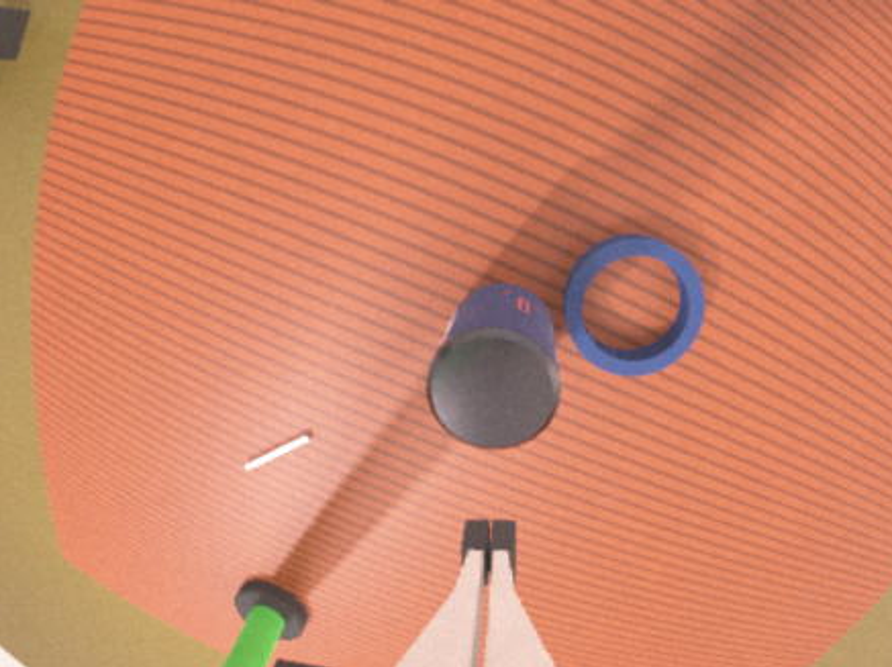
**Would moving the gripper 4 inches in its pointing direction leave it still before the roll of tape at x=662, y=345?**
yes

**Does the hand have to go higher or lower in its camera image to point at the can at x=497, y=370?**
up

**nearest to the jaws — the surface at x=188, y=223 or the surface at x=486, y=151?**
the surface at x=486, y=151

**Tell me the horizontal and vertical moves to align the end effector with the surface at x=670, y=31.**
4.4 inches right and 8.9 inches up

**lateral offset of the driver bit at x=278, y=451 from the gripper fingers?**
8.1 inches left

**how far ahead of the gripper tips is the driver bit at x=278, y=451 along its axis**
8.6 inches

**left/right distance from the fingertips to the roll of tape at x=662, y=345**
4.4 inches right

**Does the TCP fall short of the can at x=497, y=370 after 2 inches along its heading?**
yes

